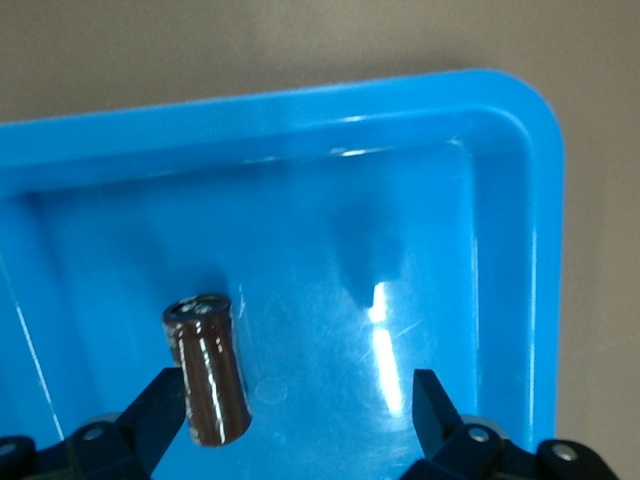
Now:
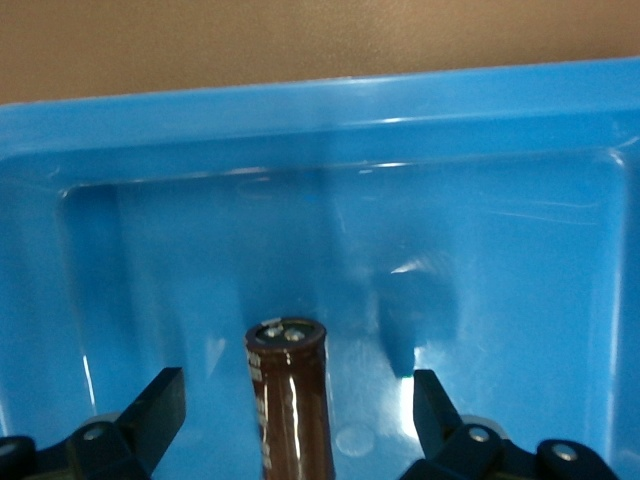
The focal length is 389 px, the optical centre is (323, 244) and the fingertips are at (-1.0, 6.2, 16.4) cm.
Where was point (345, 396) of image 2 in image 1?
[258, 354]
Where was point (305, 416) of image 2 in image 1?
[218, 372]
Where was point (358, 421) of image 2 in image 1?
[272, 374]
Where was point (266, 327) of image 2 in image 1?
[182, 304]
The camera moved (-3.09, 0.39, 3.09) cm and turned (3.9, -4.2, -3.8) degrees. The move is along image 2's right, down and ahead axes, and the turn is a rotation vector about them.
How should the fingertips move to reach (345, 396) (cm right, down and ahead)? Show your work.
Match in image 1: (258, 354)
Lens distortion: small
Without the rotation = (258, 354) rotated by (-3.9, 4.2, 3.8) degrees = (278, 378)
Shift in x = 278 - 345 = -67 px
Pixels from centre = 278 - 323 = -45 px
Depth = (focal length * move right - pixels from centre * move ahead) / shift = (389 * (-3.09) - (-45) * 3.09) / (-67) = (-1202.01 - (-139.05)) / (-67) = -1062.96 / (-67) = 15.9 cm
Right of the camera = (x - centre x) * depth / focal length = (345 - 323) * 15.9 / 389 = 0.9 cm
Down from the camera = (y - centre y) * depth / focal length = (396 - 244) * 15.9 / 389 = 6.2 cm
Offset = (right, down, depth) - fingertips = (0.9, 6.2, 15.9) - (-1.0, 6.2, 16.4) = (1.9, 0.0, -0.5) cm
Would the fingertips close on that exact spot? yes
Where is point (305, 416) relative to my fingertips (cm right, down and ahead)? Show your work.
Match in image 1: (218, 372)
Lens distortion: small
Without the rotation = (218, 372) rotated by (-3.9, 4.2, 3.8) degrees = (237, 393)
Shift in x = 237 - 305 = -68 px
Pixels from centre = 237 - 323 = -86 px
Depth = (focal length * move right - pixels from centre * move ahead) / shift = (389 * (-3.09) - (-86) * 3.09) / (-68) = (-1202.01 - (-265.74)) / (-68) = -936.27 / (-68) = 13.8 cm
Right of the camera = (x - centre x) * depth / focal length = (305 - 323) * 13.8 / 389 = -0.6 cm
Down from the camera = (y - centre y) * depth / focal length = (416 - 244) * 13.8 / 389 = 6.1 cm
Offset = (right, down, depth) - fingertips = (-0.6, 6.1, 13.8) - (-1.0, 6.2, 16.4) = (0.4, -0.1, -2.6) cm
Would the fingertips close on that exact spot? maybe
